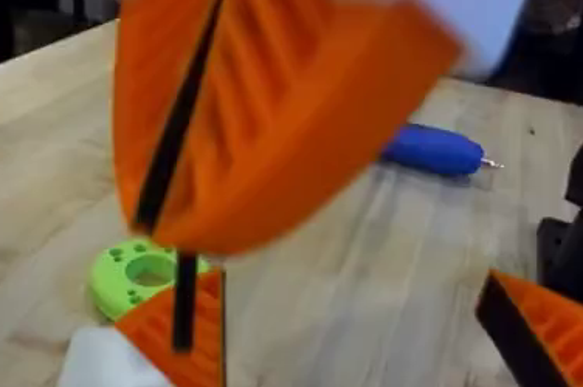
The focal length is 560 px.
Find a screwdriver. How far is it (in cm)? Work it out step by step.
Position in the image: (428, 147)
Edge pixels: (438, 174), (449, 132)
Span in the image = sqrt((449 - 438)^2 + (174 - 132)^2) = 43 px
Actual span: about 4.6 cm
Distance = focal length * actual span / span in the image = 560 * 4.6 / 43 = 59.9 cm
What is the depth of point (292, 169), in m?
0.107
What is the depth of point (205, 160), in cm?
12.0
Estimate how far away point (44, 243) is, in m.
0.466
